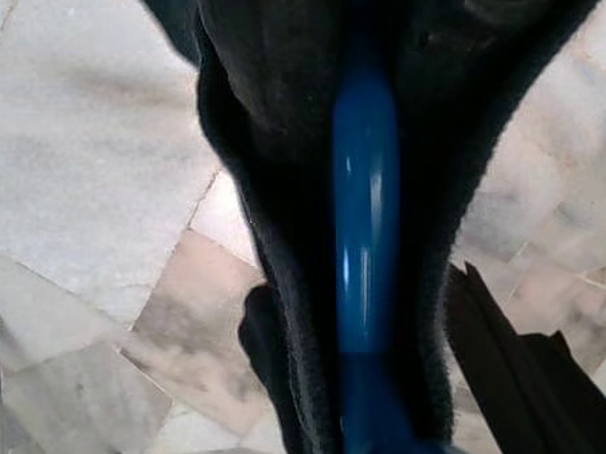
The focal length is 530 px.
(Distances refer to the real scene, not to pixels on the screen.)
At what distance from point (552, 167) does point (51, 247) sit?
0.822 m

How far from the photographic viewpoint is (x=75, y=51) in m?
0.715

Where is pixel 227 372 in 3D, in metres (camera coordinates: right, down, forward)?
(-0.142, 0.278, 1.040)

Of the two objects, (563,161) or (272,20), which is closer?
(272,20)

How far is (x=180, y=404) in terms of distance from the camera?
1.075 meters

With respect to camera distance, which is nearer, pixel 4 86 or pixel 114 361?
pixel 4 86

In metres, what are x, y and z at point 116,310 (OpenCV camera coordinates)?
(-0.318, 0.143, 0.936)

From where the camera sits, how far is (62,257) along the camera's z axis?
34.32 inches

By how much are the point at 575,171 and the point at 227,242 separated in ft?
1.957

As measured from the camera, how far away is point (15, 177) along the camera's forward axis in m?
0.797

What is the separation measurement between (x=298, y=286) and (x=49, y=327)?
975 mm

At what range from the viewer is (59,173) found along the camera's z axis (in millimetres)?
799

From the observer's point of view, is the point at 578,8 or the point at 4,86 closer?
the point at 578,8

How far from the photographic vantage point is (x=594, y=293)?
3.368 ft

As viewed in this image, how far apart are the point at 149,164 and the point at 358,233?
77.0 cm

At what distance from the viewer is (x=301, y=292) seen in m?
0.083

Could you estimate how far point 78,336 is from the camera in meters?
0.959
